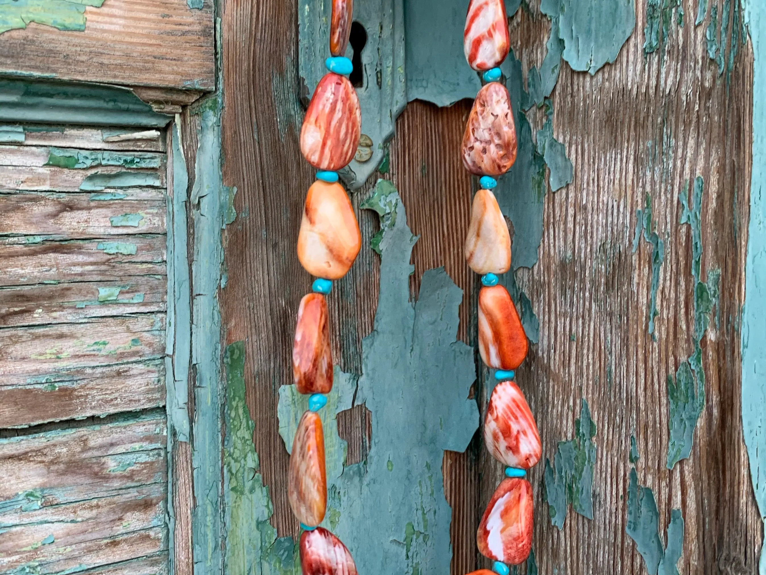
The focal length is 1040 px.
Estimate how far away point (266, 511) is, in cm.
28.3
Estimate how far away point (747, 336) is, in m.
0.246
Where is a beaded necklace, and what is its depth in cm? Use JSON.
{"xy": [494, 305], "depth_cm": 29.0}
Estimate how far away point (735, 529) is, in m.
0.249
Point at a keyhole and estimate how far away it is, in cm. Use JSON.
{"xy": [356, 53], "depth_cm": 29.6}
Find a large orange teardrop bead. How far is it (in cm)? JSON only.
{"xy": [307, 471], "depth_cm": 26.6}
